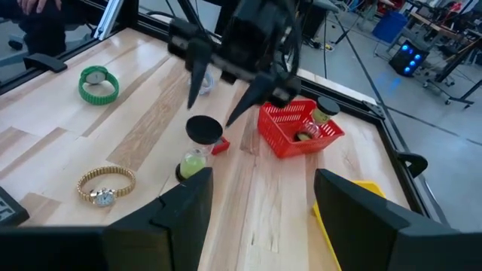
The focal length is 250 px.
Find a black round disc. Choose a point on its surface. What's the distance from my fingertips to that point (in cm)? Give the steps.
Where the fingertips would meet: pixel (264, 178), depth ≈ 10.9 cm
Black round disc: pixel (203, 126), depth ≈ 30.4 cm
Ahead = object depth - fingertip depth = 30.4 - 10.9 = 19.5 cm
Right of the fingertips ≈ -5.7 cm
Down from the fingertips ≈ -3.1 cm
Distance = sqrt(ahead^2 + right^2 + down^2) = sqrt(19.5^2 + (-5.7)^2 + (-3.1)^2) = 20.6 cm
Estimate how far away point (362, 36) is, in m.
5.393
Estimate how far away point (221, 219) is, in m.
0.333
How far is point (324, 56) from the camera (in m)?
3.670
